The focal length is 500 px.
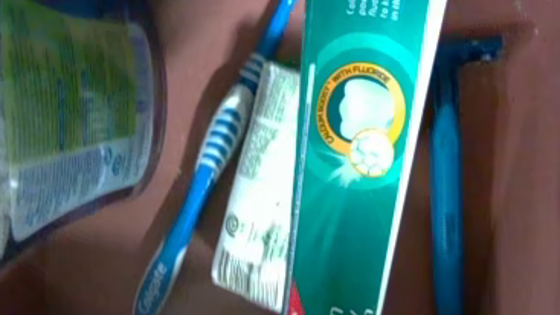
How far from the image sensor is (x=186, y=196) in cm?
19.9

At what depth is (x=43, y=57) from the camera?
0.123m

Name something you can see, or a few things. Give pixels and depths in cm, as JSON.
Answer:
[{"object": "blue razor", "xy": [450, 205], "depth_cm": 17.9}, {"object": "blue toothbrush", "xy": [202, 182], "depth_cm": 19.4}, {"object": "small green-and-white packet", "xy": [257, 198], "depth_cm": 17.5}, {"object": "green toothpaste tube", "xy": [359, 144], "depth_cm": 6.4}]

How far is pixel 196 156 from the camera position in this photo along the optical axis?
20.6 centimetres

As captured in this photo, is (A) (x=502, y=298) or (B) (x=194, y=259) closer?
(A) (x=502, y=298)

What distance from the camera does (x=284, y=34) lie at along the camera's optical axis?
0.191m

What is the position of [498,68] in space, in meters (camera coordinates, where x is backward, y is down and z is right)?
(-0.180, -0.032, 0.079)

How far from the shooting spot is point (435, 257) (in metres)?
0.187

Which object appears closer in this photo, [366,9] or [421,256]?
[366,9]

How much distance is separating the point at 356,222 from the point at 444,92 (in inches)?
4.72

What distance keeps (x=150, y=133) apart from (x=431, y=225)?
112mm

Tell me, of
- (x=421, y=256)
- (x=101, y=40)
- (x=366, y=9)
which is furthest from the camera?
(x=421, y=256)

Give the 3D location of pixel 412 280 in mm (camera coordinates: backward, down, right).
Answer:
(-197, 50, 54)

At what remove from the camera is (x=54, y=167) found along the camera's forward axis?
12.9cm

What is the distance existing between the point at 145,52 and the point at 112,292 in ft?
0.363

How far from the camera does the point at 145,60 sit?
0.179 meters

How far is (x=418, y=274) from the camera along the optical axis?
0.643 ft
